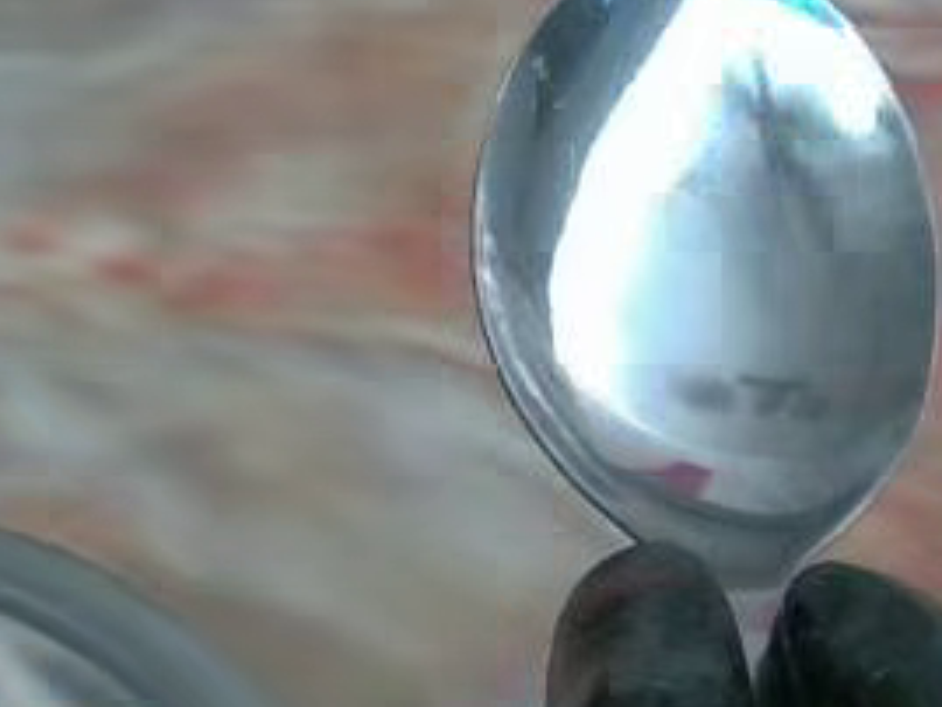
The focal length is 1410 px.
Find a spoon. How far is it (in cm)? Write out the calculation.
Position in the image: (709, 250)
Edges: (518, 61), (904, 447)
Span in the image = √((904 − 518)² + (447 − 61)²) = 546 px
Actual span ≈ 4.8 cm
Depth = focal length × actual span / span in the image = 1410 × 4.8 / 546 = 12.4 cm
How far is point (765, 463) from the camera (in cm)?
12.3
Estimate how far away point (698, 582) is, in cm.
9.8
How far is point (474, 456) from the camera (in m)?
0.24
